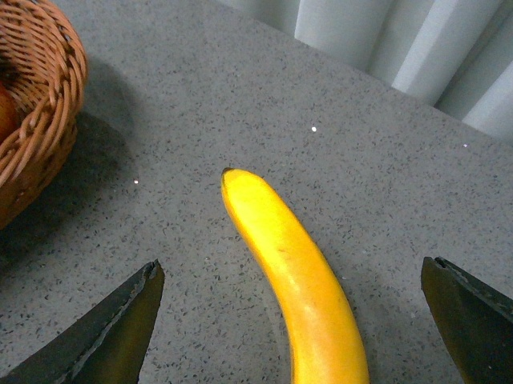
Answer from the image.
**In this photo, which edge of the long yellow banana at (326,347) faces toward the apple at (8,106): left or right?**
Left.

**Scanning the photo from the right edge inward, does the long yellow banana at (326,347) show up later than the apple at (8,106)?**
No.

